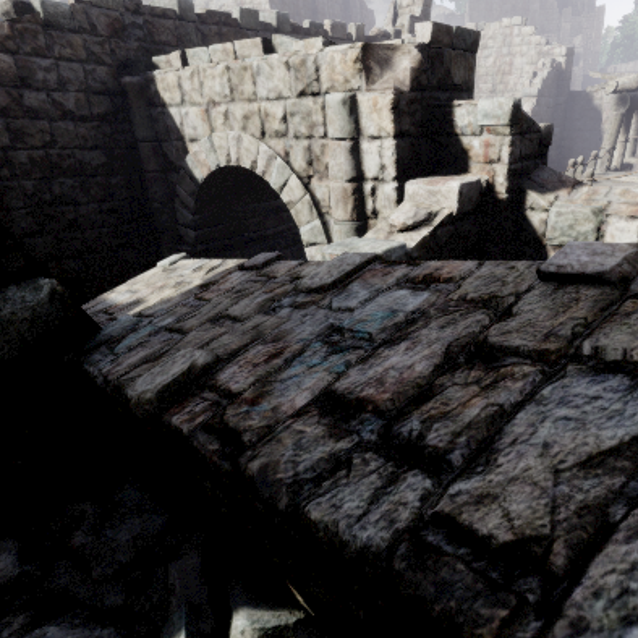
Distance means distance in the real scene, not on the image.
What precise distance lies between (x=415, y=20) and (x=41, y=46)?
10.7m

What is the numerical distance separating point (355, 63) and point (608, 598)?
22.5 ft

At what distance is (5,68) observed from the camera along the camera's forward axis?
8.57 m

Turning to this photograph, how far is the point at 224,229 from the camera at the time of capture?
10.4 meters

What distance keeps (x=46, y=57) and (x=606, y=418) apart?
10037 millimetres

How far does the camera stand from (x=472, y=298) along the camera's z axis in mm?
1805

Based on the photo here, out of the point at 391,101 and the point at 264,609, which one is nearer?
the point at 264,609

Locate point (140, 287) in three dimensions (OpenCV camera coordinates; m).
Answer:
(-1.39, -0.22, 4.45)

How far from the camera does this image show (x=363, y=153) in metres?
6.91

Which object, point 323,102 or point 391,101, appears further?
point 323,102

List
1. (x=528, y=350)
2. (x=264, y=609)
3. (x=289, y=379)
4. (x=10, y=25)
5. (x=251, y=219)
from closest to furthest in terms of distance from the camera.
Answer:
(x=528, y=350), (x=289, y=379), (x=264, y=609), (x=10, y=25), (x=251, y=219)

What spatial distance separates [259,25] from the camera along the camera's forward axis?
11732mm

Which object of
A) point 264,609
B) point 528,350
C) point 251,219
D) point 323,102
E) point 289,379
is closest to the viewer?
point 528,350

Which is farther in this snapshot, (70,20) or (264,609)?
(70,20)

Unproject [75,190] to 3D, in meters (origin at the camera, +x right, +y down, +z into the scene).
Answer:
(-3.90, -2.03, 9.47)

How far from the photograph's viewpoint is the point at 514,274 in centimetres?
184

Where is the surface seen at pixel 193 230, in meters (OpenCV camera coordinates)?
(-2.16, -1.51, 9.92)

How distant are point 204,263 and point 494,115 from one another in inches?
166

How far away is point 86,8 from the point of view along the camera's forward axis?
368 inches

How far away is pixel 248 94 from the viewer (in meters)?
8.02

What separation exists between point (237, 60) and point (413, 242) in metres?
4.09

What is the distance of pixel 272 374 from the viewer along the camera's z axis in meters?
1.93

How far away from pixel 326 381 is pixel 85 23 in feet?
31.7
